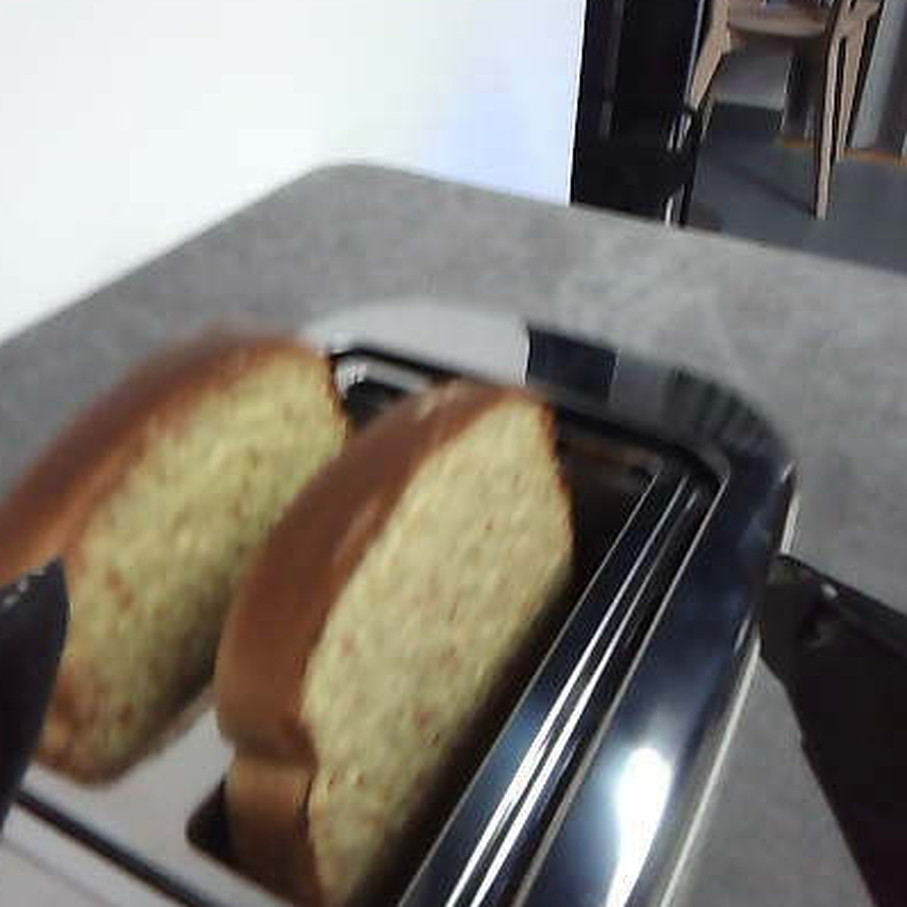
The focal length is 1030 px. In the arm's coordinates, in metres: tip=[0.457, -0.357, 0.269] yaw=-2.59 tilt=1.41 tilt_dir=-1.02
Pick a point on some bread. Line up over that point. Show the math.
Bread: pixel (389, 598)
Where the gripper would land: (429, 900)
Error right in the picture ≈ -0.007 m
Error up in the picture ≈ 0.037 m
Picture right, in the arm's axes = (cos(yaw), sin(yaw)) = (cos(-2.59), sin(-2.59)) = (-0.852, -0.524)
Picture up, in the arm's axes = (-sin(yaw), cos(yaw)) = (0.524, -0.852)
Move = error right · picture right + error up · picture up = -0.007 · (-0.852, -0.524) + 0.037 · (0.524, -0.852) = (0.025, -0.028) m
Target = tip + move = (0.457, -0.357) + (0.025, -0.028) = (0.482, -0.385) m
Distance to move = √(0.025² + (-0.028)²) = 0.038 m
Lined up already (within 0.02 m)? 0.038 ≥ 0.02, so no
